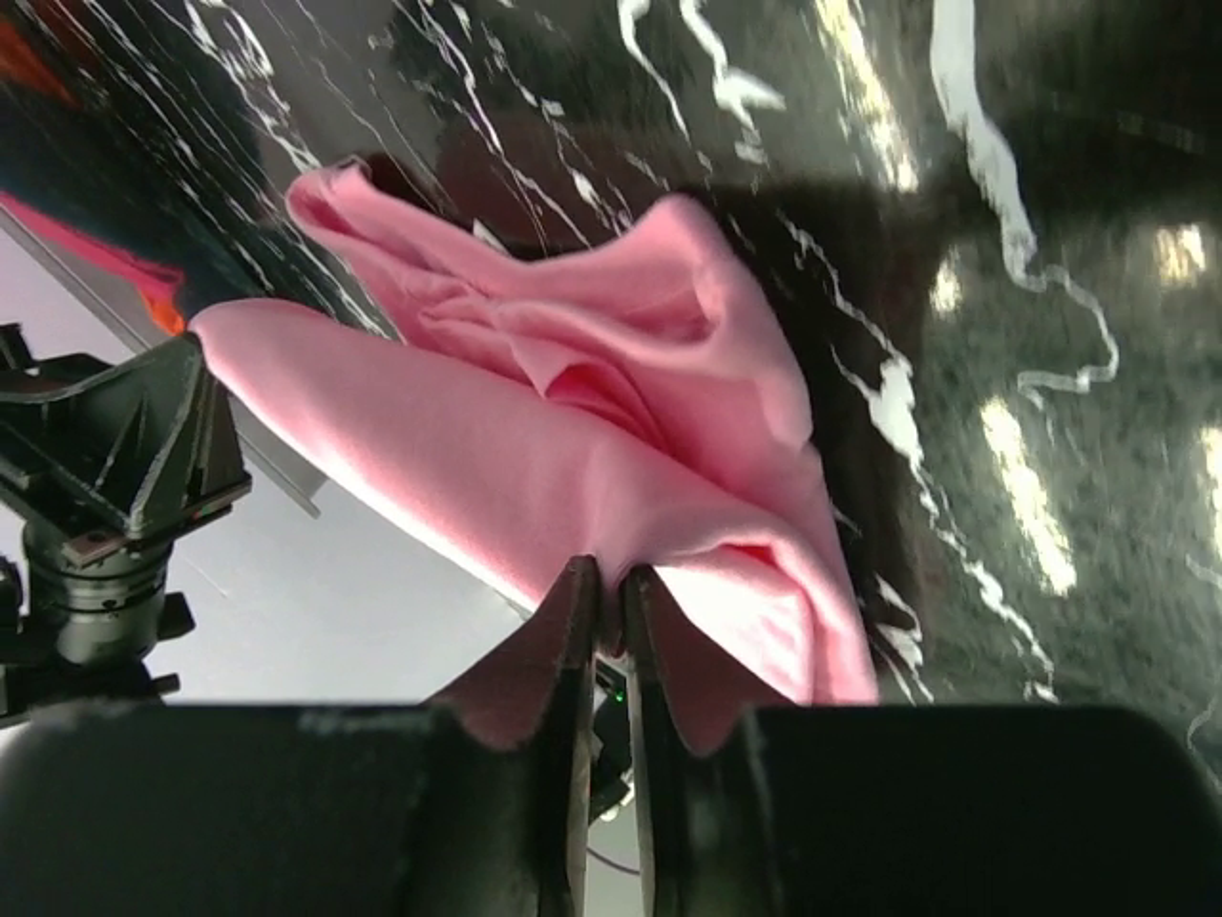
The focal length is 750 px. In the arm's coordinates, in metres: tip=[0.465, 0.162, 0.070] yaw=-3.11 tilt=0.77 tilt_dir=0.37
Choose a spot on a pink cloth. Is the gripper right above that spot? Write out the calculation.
Pink cloth: pixel (604, 402)
Where the gripper would land: (685, 484)
Gap right in the image ≈ -0.035 m
Gap up in the image ≈ -0.019 m, ignoring height (the point only appears above the landing spot because of the viewpoint)
Image right, in the arm's axes = (cos(yaw), sin(yaw)) = (cos(-3.11), sin(-3.11)) = (-1.000, -0.032)
Image up, in the arm's axes = (-sin(yaw), cos(yaw)) = (0.032, -1.000)
Move = gap right × image right + gap up × image up = -0.035 × (-1.000, -0.032) + (-0.019) × (0.032, -1.000) = (0.034, 0.020) m
Target = tip + move = (0.465, 0.162) + (0.034, 0.020) = (0.499, 0.182) m
Length of the move = √(0.034² + 0.020²) = 0.039 m
Lined up (within 0.02 m)? 0.039 ≥ 0.02, so no
